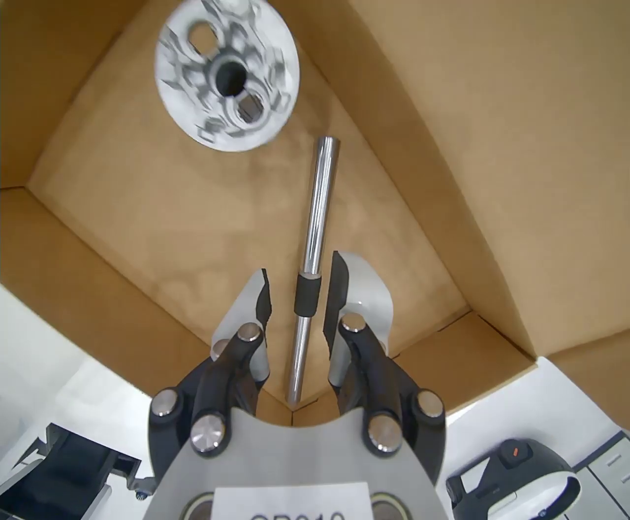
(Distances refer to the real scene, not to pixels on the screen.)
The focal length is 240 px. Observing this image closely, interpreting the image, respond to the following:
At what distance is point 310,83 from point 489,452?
5.781 feet

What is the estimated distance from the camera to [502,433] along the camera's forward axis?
1094 millimetres

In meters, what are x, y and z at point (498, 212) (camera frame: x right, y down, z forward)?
(0.079, -0.018, 0.096)

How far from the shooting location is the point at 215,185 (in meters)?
0.160

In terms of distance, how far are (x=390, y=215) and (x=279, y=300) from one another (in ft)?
0.355

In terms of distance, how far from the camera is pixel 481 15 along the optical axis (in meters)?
0.062

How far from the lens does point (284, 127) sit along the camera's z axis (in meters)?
0.145

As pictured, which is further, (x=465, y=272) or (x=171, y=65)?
(x=465, y=272)

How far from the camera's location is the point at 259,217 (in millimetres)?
169

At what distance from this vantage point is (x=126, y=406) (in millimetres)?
244

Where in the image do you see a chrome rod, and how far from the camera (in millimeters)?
(322, 197), 154 millimeters

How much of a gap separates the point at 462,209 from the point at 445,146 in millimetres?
31

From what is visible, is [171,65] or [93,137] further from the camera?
[93,137]

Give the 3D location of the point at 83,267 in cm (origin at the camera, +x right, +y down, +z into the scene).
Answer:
(-17.0, 0.9, 16.5)

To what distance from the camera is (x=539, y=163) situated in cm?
8.1

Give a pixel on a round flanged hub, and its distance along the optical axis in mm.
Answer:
(226,74), 89 mm

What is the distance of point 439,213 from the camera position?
12.8 cm

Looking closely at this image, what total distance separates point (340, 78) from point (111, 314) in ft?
0.699

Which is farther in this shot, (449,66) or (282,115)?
(282,115)
